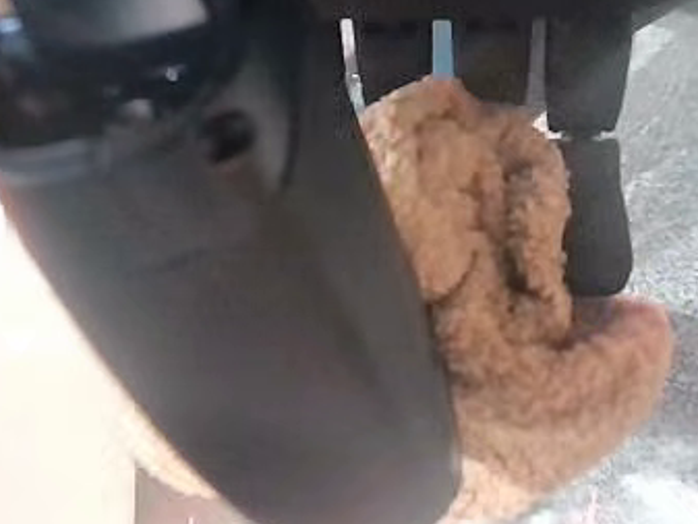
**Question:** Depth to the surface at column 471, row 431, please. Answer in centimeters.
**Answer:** 9.3 cm

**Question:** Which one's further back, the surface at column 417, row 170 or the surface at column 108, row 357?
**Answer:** the surface at column 417, row 170

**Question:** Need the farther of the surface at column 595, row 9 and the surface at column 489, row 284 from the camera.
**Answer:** the surface at column 489, row 284

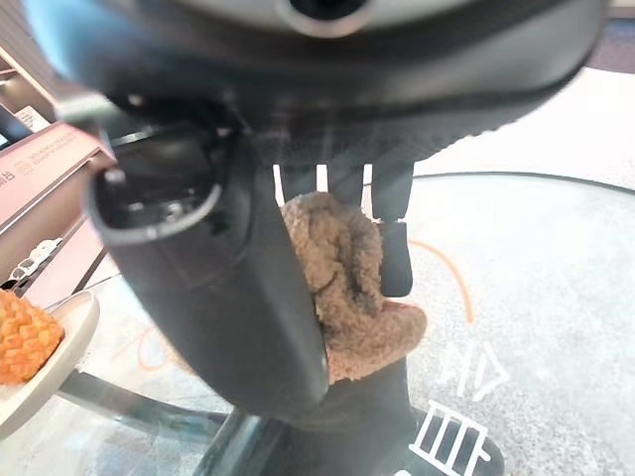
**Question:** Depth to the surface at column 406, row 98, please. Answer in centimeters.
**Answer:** 4.8 cm

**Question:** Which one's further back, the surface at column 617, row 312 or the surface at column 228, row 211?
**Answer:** the surface at column 617, row 312

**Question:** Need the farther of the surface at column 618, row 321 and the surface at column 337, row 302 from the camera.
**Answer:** the surface at column 618, row 321

